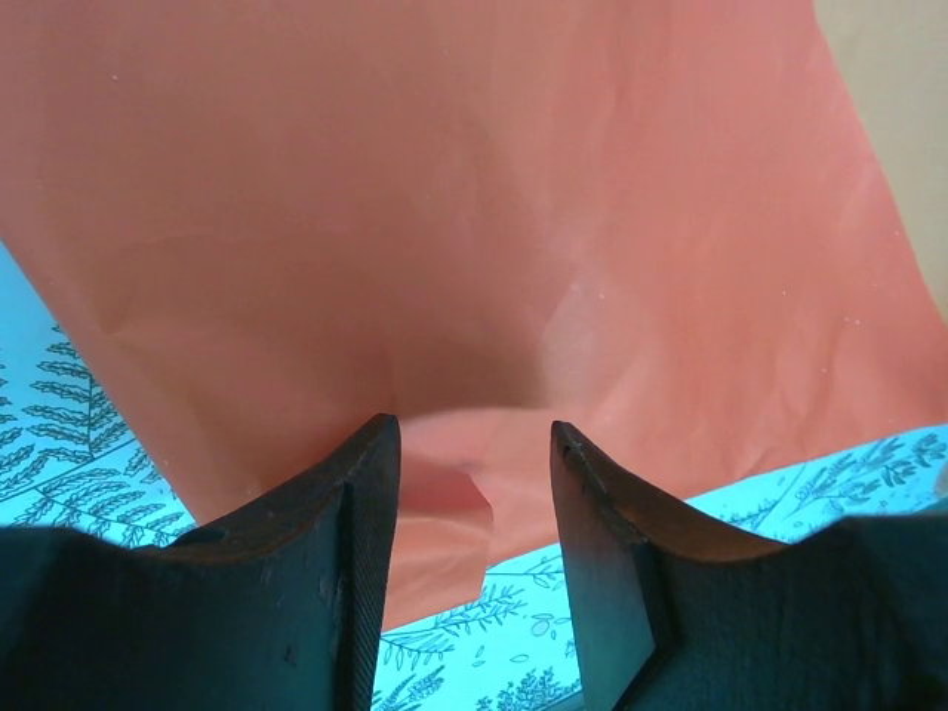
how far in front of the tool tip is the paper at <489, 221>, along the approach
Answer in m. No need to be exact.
0.04
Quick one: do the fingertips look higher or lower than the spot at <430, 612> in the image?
higher
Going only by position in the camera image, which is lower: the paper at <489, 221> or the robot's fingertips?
the robot's fingertips
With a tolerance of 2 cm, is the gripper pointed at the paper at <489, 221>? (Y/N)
N
